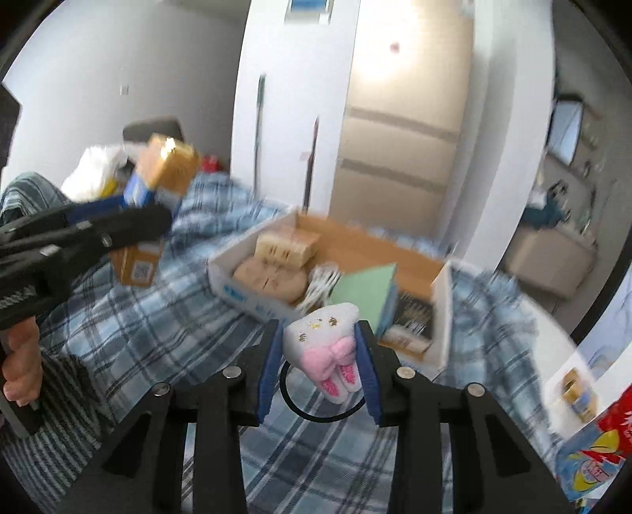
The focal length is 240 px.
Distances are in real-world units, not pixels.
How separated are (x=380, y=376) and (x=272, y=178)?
1.81 metres

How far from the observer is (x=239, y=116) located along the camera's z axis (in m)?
1.52

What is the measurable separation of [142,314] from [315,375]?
0.21 m

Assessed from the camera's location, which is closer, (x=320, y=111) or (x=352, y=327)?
(x=352, y=327)

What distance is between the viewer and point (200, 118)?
2506 millimetres

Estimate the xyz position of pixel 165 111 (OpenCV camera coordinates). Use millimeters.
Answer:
(-1716, -1752, 1981)

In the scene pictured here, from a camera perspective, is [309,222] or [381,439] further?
[309,222]

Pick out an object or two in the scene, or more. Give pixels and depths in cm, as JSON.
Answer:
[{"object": "pink bow", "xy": [326, 352], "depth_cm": 11.1}, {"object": "cardboard box", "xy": [253, 294], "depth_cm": 21.4}]

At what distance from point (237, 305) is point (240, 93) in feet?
5.97

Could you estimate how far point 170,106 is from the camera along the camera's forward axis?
2003 millimetres

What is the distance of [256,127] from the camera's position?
1.53 meters

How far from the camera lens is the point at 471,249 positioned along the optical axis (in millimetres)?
1126

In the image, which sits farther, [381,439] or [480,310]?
[480,310]

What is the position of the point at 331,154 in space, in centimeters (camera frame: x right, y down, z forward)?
(11.2, -72.8, 150.5)

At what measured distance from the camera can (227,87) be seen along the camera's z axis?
259.2cm

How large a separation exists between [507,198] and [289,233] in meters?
1.21

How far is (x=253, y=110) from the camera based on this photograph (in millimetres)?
1466

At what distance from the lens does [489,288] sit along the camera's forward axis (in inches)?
10.38
